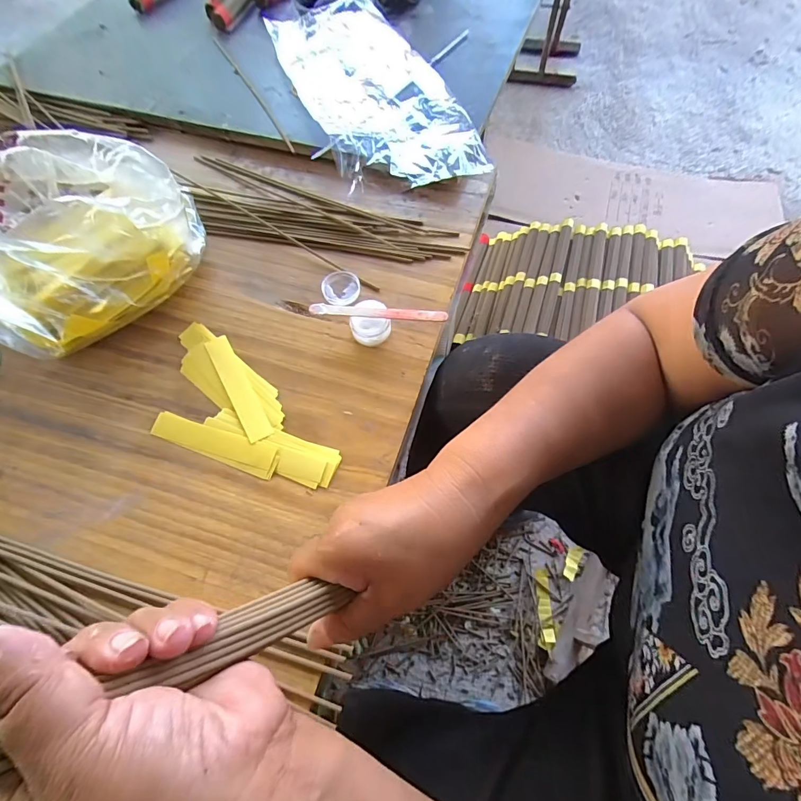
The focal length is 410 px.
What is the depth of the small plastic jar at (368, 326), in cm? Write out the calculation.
Edges: (370, 299), (370, 347)
Real size: about 4.4 cm
Size in the image = 347 - 299 = 48 px
Depth = focal length * real size / size in the image = 410 * 4.4 / 48 = 37.6 cm
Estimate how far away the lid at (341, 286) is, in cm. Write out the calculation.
Edges: (320, 288), (360, 288)
Real size: about 4.0 cm
Size in the image = 360 - 320 = 40 px
Depth = focal length * real size / size in the image = 410 * 4.0 / 40 = 41.0 cm
